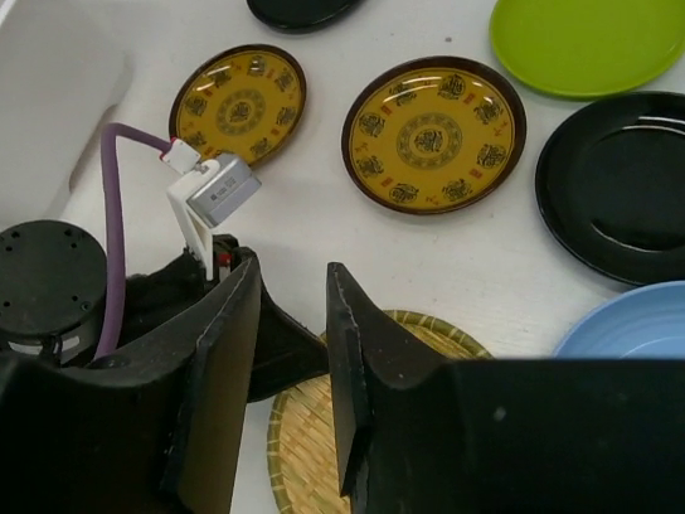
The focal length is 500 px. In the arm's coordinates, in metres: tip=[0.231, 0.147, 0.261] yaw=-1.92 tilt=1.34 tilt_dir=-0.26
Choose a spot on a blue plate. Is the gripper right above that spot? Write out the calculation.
Blue plate: pixel (662, 319)
Where the gripper would land: (416, 377)
Error right in the picture ≈ 0.161 m
Error up in the picture ≈ 0.028 m
Picture right, in the arm's axes = (cos(yaw), sin(yaw)) = (cos(-1.92), sin(-1.92)) = (-0.342, -0.940)
Picture up, in the arm's axes = (-sin(yaw), cos(yaw)) = (0.940, -0.342)
Move = error right * picture right + error up * picture up = 0.161 * (-0.342, -0.940) + 0.028 * (0.940, -0.342) = (-0.029, -0.161) m
Target = tip + move = (0.231, 0.147) + (-0.029, -0.161) = (0.202, -0.014) m
Length of the move = sqrt((-0.029)^2 + (-0.161)^2) = 0.164 m
Lined up (within 0.02 m)? 0.164 >= 0.02, so no
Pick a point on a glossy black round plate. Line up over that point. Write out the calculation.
Glossy black round plate: pixel (627, 168)
Where the gripper would land: (416, 377)
Error right in the picture ≈ 0.167 m
Error up in the picture ≈ 0.140 m
Picture right, in the arm's axes = (cos(yaw), sin(yaw)) = (cos(-1.92), sin(-1.92)) = (-0.342, -0.940)
Picture up, in the arm's axes = (-sin(yaw), cos(yaw)) = (0.940, -0.342)
Move = error right * picture right + error up * picture up = 0.167 * (-0.342, -0.940) + 0.140 * (0.940, -0.342) = (0.074, -0.205) m
Target = tip + move = (0.231, 0.147) + (0.074, -0.205) = (0.305, -0.058) m
Length of the move = sqrt(0.074^2 + (-0.205)^2) = 0.218 m
Lined up before the move (within 0.02 m)? 0.218 >= 0.02, so no
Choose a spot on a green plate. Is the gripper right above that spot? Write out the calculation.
Green plate: pixel (596, 22)
Where the gripper would land: (416, 377)
Error right in the picture ≈ 0.175 m
Error up in the picture ≈ 0.276 m
Picture right, in the arm's axes = (cos(yaw), sin(yaw)) = (cos(-1.92), sin(-1.92)) = (-0.342, -0.940)
Picture up, in the arm's axes = (-sin(yaw), cos(yaw)) = (0.940, -0.342)
Move = error right * picture right + error up * picture up = 0.175 * (-0.342, -0.940) + 0.276 * (0.940, -0.342) = (0.200, -0.259) m
Target = tip + move = (0.231, 0.147) + (0.200, -0.259) = (0.431, -0.112) m
Length of the move = sqrt(0.200^2 + (-0.259)^2) = 0.327 m
Lined up (within 0.02 m)? 0.327 >= 0.02, so no
